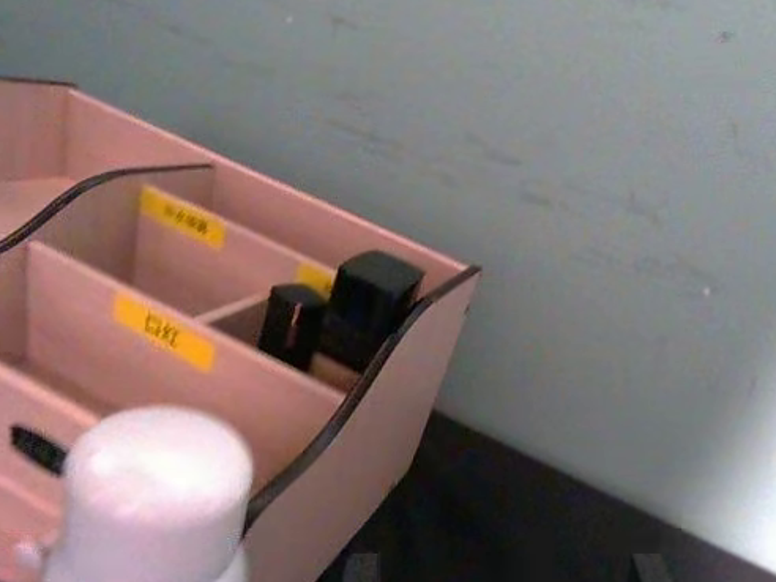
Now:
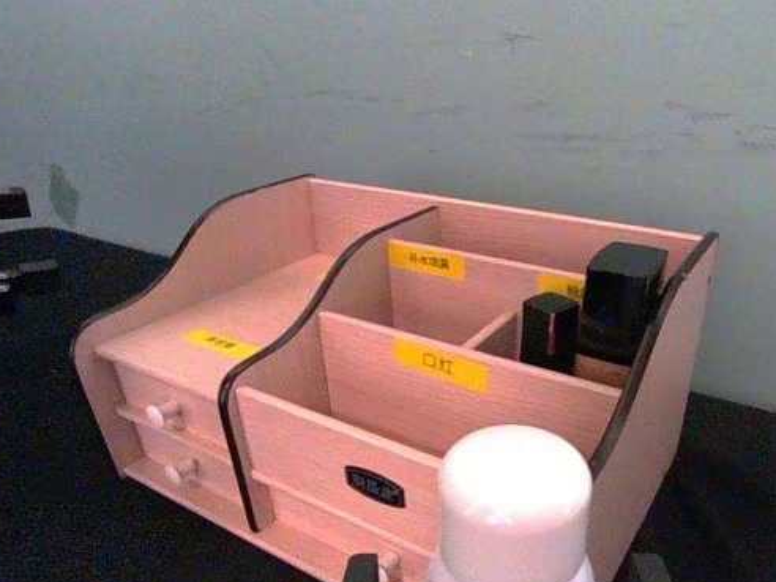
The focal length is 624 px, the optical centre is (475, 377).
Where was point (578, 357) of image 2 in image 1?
[316, 355]
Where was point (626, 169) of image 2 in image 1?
[420, 186]
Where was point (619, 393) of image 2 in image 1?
[342, 399]
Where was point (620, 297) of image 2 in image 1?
[368, 305]
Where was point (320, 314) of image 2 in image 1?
[30, 245]
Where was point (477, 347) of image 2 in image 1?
[213, 323]
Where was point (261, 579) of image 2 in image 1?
out of view
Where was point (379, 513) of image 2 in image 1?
[47, 485]
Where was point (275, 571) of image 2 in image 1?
out of view
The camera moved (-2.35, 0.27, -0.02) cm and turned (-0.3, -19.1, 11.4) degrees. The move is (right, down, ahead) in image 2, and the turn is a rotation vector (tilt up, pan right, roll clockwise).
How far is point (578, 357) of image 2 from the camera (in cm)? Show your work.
Match in image 1: (316, 355)
Lens distortion: small
Without the rotation = (316, 355) rotated by (0.3, 19.1, -11.4) degrees = (525, 363)
Shift in x = 525 - 578 = -53 px
Pixels from centre = 525 - 475 = 50 px
Depth = (focal length · move right - pixels from centre · move ahead) / shift = (624 · (-2.35) - 50 · (-0.02)) / (-53) = (-1466.4 - (-1)) / (-53) = -1465.4 / (-53) = 27.6 cm
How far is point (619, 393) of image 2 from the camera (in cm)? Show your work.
Match in image 1: (342, 399)
Lens distortion: small
Without the rotation = (342, 399) rotated by (0.3, 19.1, -11.4) degrees = (558, 400)
Shift in x = 558 - 619 = -61 px
Pixels from centre = 558 - 475 = 83 px
Depth = (focal length · move right - pixels from centre · move ahead) / shift = (624 · (-2.35) - 83 · (-0.02)) / (-61) = (-1466.4 - (-1.66)) / (-61) = -1464.74 / (-61) = 24.0 cm
